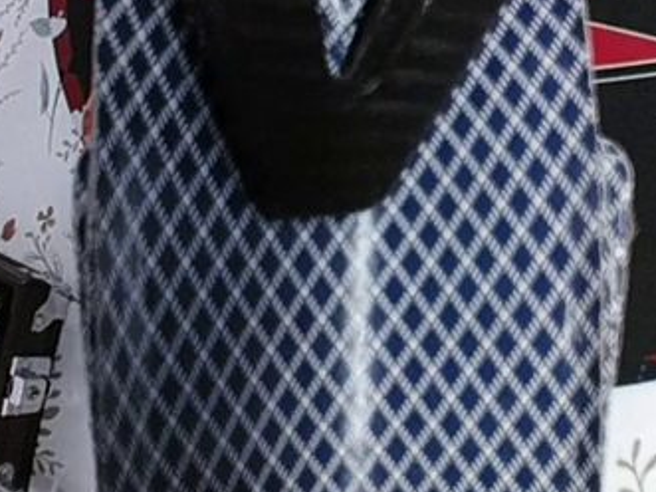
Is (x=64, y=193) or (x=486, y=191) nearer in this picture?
(x=486, y=191)

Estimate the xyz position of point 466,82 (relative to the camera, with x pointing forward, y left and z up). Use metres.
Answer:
(0.068, -0.014, 0.017)

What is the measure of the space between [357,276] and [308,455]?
1.9cm

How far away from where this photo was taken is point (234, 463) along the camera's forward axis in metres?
0.065

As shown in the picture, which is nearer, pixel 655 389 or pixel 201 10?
pixel 201 10

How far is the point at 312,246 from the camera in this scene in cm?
6.7

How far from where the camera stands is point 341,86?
0.063 meters

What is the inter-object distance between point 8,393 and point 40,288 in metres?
0.047

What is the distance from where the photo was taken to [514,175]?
67 mm

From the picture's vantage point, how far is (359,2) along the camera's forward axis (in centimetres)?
6.5

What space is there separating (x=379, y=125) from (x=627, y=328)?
0.175 meters

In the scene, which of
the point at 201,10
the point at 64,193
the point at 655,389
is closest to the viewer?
the point at 201,10

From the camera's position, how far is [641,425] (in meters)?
0.203

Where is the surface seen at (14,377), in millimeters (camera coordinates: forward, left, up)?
(261, 131, -57)

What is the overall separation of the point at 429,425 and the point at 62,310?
10.15 inches

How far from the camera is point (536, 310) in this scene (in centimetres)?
6.7

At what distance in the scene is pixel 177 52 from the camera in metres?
0.063

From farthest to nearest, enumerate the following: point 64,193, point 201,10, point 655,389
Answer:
point 64,193, point 655,389, point 201,10

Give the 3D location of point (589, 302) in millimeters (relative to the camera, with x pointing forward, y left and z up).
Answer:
(67, -27, -6)

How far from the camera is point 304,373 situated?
0.217 feet

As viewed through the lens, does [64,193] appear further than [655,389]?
Yes
